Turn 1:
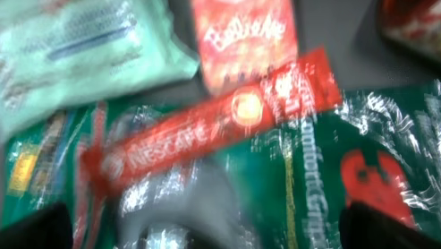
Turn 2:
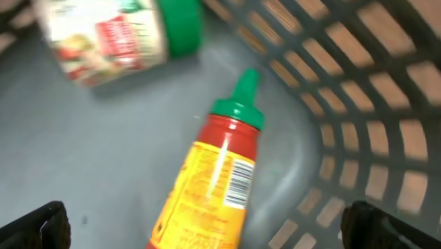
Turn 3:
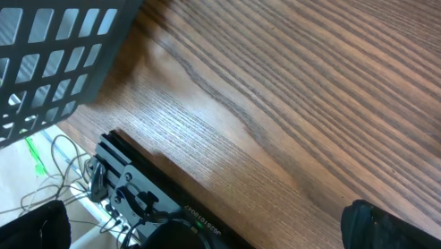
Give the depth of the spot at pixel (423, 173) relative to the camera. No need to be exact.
about 0.23 m

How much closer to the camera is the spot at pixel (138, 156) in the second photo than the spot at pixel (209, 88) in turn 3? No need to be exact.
0.07 m

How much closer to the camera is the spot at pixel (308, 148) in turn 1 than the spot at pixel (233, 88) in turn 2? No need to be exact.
0.06 m

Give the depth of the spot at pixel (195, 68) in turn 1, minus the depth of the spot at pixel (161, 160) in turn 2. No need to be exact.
-0.05 m

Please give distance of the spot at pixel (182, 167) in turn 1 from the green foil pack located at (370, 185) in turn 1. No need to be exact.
about 0.10 m

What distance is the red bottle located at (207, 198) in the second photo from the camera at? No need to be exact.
about 0.18 m

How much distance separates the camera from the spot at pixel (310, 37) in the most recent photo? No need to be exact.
about 0.23 m

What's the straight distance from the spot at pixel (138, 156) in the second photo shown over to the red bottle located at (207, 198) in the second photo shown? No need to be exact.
about 0.07 m

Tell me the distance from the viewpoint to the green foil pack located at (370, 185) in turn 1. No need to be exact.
about 0.15 m

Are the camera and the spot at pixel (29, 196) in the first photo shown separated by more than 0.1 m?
yes

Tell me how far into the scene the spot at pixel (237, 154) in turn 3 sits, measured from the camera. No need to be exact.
about 0.29 m

